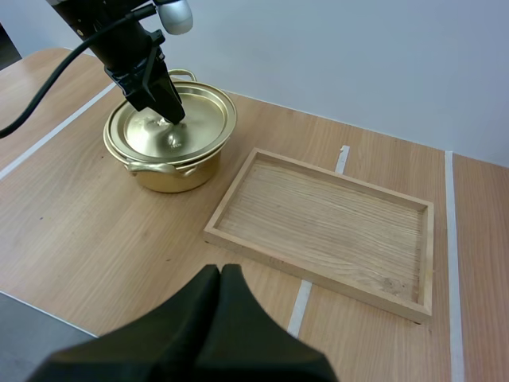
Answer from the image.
Query: How long is the wooden tray at <348, 235> please? Reply in plain English.
Result: The true length of the wooden tray at <348, 235>, not its pixel size, is 25.8 cm.
Query: Where along the depth axis is the lid at <140, 135>, counting from the camera? Reply in plain English.
Result: The picture puts the lid at <140, 135> at a depth of 39.1 cm.
Query: Tell me how far into the scene the wooden tray at <348, 235> sits, measured from the camera. Reply in plain English.
Result: Looking through the camera, the wooden tray at <348, 235> is about 38.8 cm away.
Query: Give me the direct distance from the lid at <140, 135> to the wooden tray at <348, 235>. Reply in plain English.
Result: The actual distance between the lid at <140, 135> and the wooden tray at <348, 235> is close to 29.3 cm.
